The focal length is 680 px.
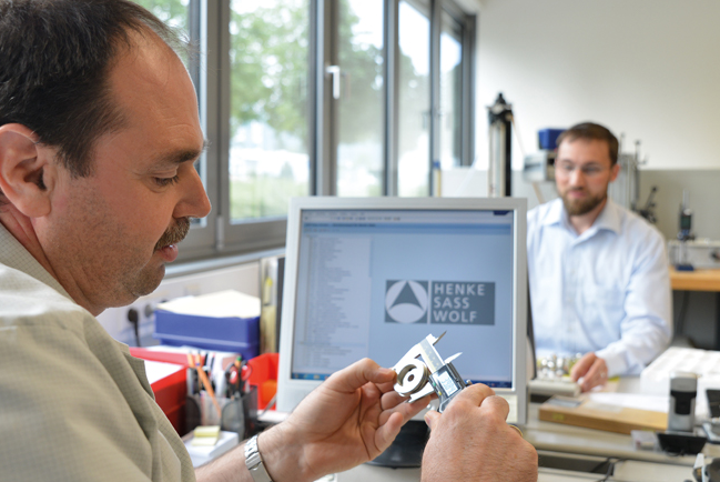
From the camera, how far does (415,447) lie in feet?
4.02

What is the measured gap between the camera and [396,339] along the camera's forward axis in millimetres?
1211

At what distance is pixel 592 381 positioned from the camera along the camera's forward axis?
5.13ft

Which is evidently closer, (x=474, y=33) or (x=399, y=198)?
(x=399, y=198)

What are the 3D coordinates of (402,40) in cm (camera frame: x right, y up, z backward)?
(27, 126, -433)

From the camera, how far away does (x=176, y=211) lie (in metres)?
0.80

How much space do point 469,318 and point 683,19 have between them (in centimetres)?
498

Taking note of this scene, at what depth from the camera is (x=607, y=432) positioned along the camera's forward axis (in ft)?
4.49

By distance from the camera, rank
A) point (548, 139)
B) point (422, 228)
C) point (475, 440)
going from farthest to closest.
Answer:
1. point (548, 139)
2. point (422, 228)
3. point (475, 440)

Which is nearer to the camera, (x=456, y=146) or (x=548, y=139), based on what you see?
(x=548, y=139)

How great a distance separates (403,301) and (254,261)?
1323 millimetres

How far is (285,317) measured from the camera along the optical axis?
1220mm

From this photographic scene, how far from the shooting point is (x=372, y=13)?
3.95 m

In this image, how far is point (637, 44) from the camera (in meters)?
5.36

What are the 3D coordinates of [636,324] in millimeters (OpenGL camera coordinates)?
(906, -275, -2231)

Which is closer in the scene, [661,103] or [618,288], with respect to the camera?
[618,288]

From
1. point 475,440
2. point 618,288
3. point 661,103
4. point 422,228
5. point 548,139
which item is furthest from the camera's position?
point 661,103

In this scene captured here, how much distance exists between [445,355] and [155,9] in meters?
1.67

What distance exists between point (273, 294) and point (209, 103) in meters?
0.92

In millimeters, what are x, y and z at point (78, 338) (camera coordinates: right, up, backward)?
(-218, -75, -530)

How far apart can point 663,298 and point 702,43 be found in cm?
370

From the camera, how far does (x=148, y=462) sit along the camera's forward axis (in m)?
0.56

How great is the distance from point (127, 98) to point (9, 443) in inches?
14.1
